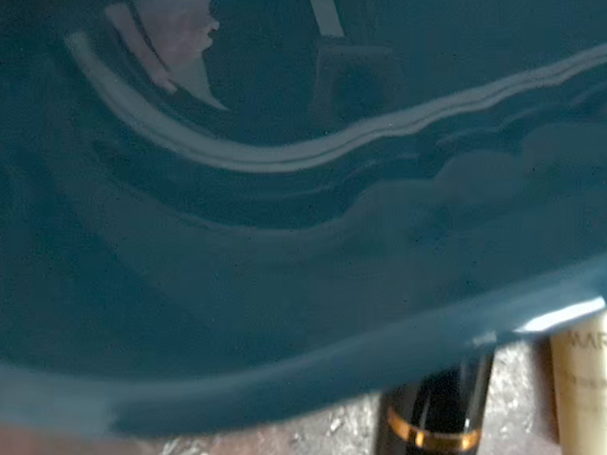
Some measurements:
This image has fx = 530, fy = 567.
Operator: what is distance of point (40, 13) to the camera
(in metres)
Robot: About 0.101 metres from the camera.
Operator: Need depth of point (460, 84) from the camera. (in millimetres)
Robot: Roughly 101 millimetres from the viewpoint.
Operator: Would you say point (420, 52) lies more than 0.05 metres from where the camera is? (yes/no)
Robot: Yes.
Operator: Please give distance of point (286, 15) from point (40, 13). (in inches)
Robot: Looks like 1.6 inches.
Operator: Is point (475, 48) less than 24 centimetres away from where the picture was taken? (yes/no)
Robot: Yes.
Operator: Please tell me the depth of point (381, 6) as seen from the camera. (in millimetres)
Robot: The depth is 101 millimetres.
